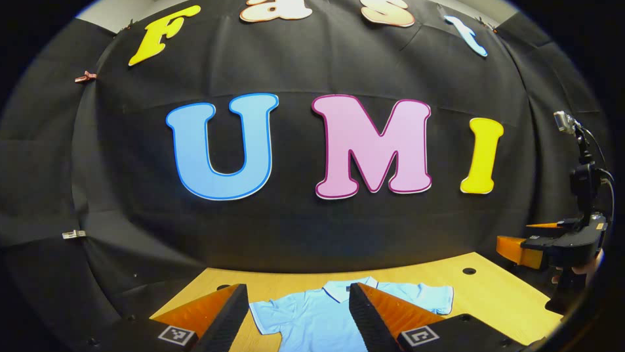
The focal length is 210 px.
Along the viewing direction, how far away is point <180, 309> in cm? Tell me briefly.
Answer:
Around 8.2 cm.
Which one is more distant from the lens: point <215, 326> or point <342, 310>? Answer in a sentence.
Answer:
Point <342, 310> is farther.
Please determine how far apart point <372, 346> and point <292, 76> are. [cm] Tell me briefly.
Answer:
Around 62.5 cm, point to point.
How far is point <340, 195> from where the picture was taken in cm? Tell me briefly.
Answer:
56.6 cm, roughly.
